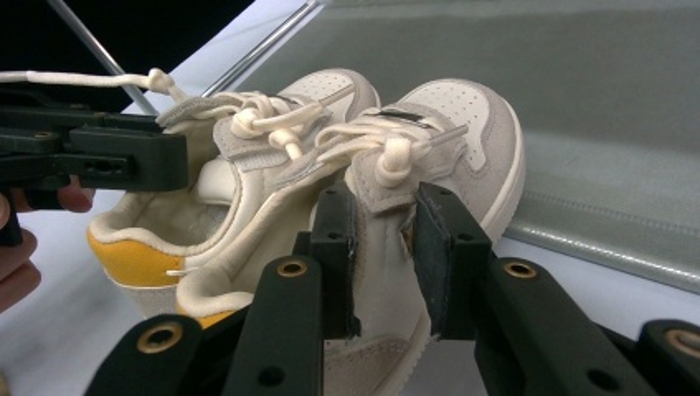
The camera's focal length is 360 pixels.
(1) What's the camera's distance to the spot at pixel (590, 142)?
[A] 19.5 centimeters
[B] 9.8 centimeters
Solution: A
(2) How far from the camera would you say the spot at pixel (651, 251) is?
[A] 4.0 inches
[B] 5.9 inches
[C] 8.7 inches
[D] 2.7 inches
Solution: B
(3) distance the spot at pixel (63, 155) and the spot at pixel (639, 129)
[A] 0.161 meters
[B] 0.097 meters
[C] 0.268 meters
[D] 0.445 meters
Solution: C
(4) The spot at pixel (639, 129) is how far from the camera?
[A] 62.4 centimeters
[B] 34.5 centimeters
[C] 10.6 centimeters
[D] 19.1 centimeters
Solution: D
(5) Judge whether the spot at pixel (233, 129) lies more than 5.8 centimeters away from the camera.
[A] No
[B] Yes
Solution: B
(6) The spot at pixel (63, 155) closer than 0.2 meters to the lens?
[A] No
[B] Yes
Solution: B
